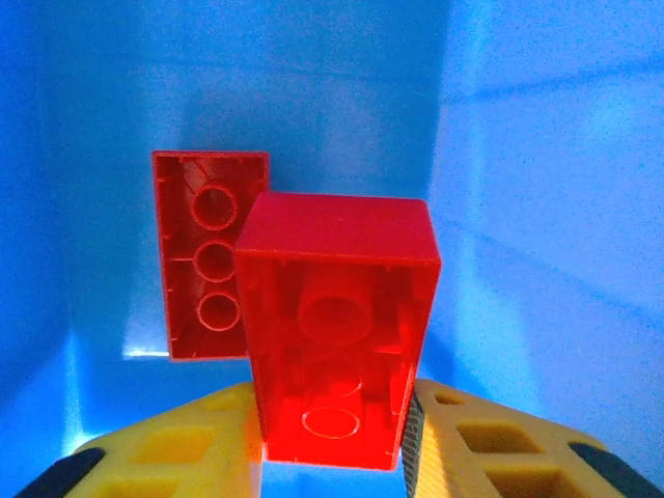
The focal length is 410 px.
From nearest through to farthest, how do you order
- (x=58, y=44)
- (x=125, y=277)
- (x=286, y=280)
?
(x=286, y=280)
(x=58, y=44)
(x=125, y=277)

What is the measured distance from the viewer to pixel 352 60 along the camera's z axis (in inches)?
5.02

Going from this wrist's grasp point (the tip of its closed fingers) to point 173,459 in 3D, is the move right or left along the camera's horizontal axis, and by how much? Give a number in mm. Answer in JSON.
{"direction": "left", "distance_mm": 29}

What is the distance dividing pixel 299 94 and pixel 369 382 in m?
0.09

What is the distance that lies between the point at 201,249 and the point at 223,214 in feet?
0.04

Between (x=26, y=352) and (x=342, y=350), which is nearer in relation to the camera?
(x=342, y=350)

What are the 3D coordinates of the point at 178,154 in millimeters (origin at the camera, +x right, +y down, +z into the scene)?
(-41, -27, 112)

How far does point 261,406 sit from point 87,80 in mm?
110

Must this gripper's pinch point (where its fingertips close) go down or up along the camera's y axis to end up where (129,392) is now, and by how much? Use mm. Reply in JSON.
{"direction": "down", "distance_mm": 18}

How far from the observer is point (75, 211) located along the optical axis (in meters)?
0.13

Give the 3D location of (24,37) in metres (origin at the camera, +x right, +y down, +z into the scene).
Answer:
(-0.086, -0.060, 0.114)

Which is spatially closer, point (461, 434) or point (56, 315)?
point (461, 434)

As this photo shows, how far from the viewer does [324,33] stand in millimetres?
125

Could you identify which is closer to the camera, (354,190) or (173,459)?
(173,459)

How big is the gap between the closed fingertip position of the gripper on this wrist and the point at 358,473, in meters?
0.07

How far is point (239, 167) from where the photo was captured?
11.9 centimetres

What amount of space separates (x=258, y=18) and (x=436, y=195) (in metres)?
0.08

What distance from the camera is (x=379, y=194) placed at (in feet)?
0.47

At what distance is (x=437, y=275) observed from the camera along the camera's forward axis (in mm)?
63

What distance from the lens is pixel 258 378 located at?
0.253ft

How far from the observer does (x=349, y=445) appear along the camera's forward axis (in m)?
0.09

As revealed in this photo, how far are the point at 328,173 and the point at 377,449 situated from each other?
8.6 cm

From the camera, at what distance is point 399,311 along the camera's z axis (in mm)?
68

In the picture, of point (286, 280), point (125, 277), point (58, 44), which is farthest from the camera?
point (125, 277)

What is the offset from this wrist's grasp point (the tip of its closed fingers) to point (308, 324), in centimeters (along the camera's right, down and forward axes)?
(-0.5, -2.2, -2.2)

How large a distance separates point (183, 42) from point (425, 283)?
106 millimetres

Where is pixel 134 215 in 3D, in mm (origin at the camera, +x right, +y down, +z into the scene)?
(-64, -12, 134)
